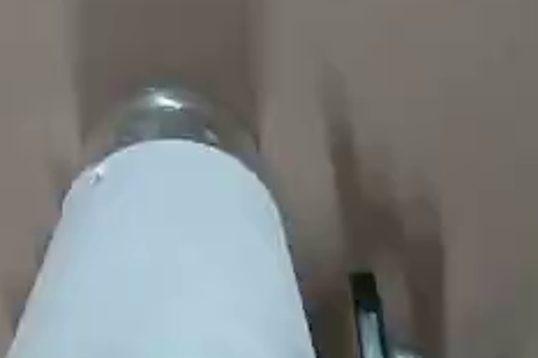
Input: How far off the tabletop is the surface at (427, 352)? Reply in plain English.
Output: It's 0.0 cm up.
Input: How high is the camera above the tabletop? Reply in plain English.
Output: It's 29.3 cm up.
